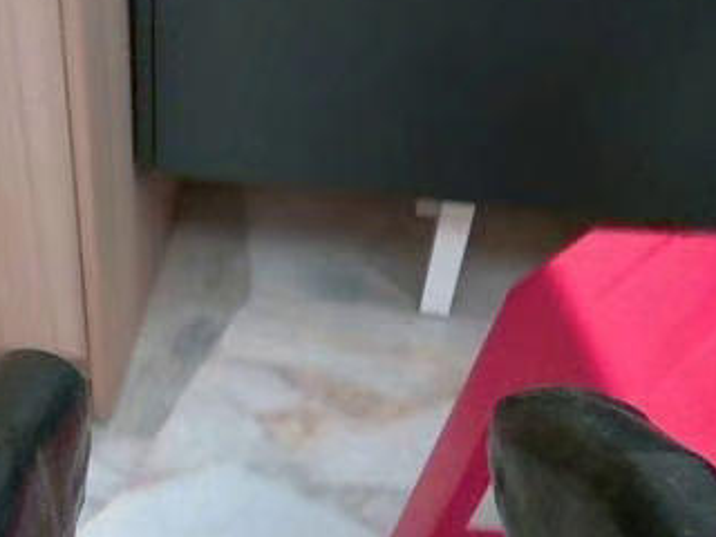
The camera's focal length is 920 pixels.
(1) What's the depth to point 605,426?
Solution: 0.086 metres
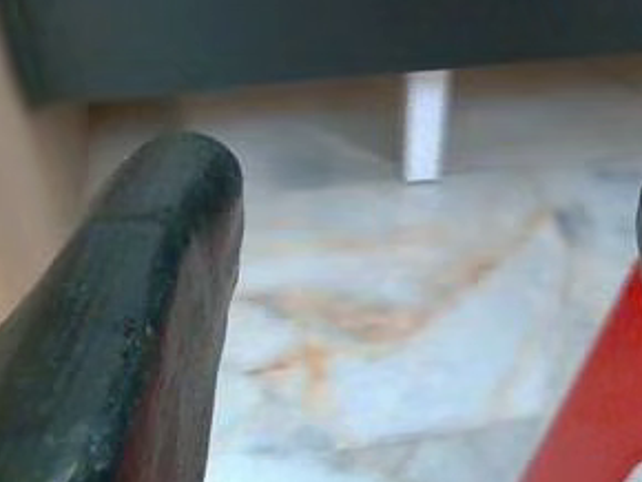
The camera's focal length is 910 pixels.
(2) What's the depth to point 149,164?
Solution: 0.092 metres
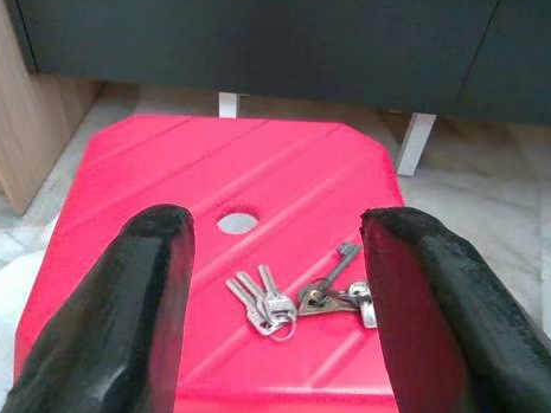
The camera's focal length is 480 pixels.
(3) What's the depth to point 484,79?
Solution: 0.802 metres
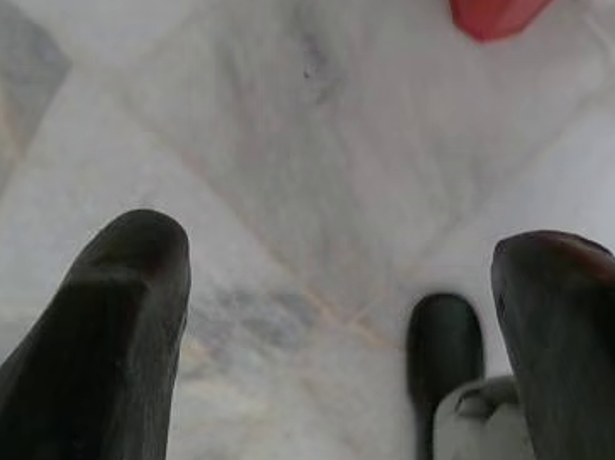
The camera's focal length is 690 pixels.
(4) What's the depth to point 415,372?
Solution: 0.624 metres
